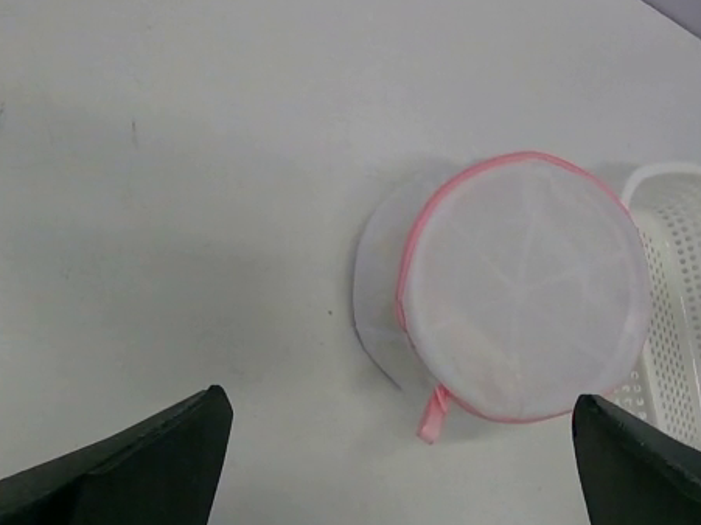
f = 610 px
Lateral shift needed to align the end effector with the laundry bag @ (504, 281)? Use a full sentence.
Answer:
The lateral offset of the laundry bag @ (504, 281) from the gripper fingertips is 50 millimeters right.
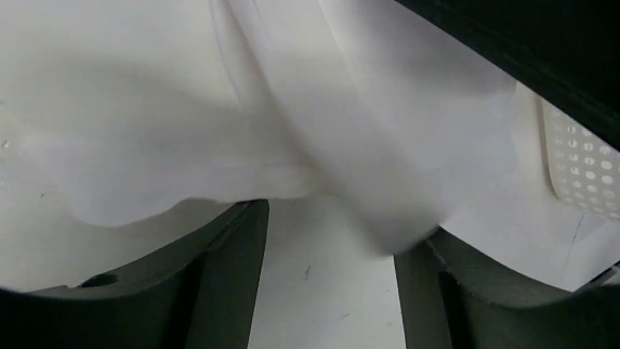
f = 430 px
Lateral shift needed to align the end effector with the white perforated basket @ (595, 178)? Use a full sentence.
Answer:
The lateral offset of the white perforated basket @ (595, 178) from the gripper fingertips is 191 millimeters right.
